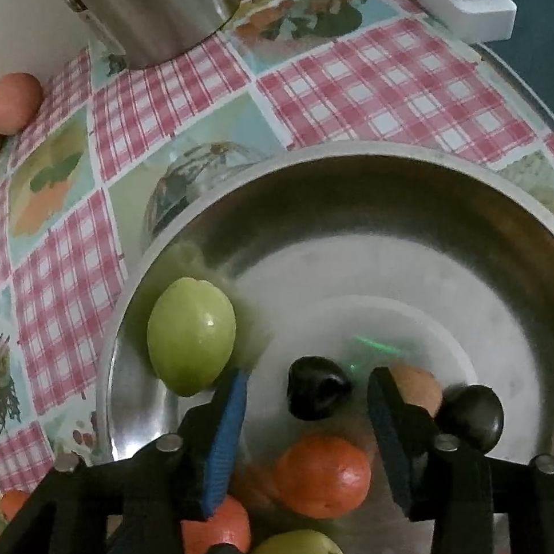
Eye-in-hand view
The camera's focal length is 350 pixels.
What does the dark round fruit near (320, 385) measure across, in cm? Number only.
2.6

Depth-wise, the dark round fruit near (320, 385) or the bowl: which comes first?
dark round fruit

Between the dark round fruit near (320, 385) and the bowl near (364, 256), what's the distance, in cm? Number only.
6.1

